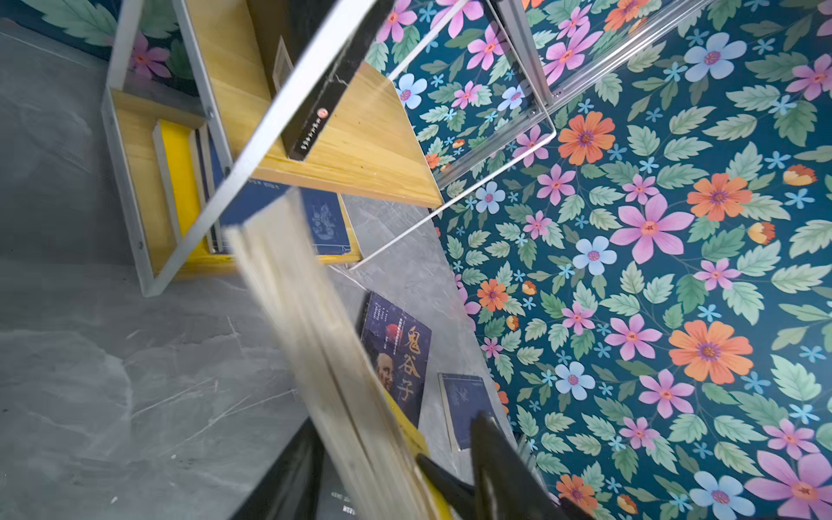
To get closer to the black-spined book @ column 287, row 20, which way should the gripper slide sideways in the camera's view, left or right?

left

Comparing closeness to the camera, which of these claims is accurate: the navy book @ column 394, row 334 is nearer or the black-spined book @ column 287, row 20 is nearer?

the black-spined book is nearer

Would the black-spined book @ column 287, row 20 need a longer hook than the navy book @ column 394, row 334 to pull it in to the camera?

no

If the photo were a map with north at the top, would the navy book @ column 394, row 334 be north of the black-spined book @ column 287, row 20?

no

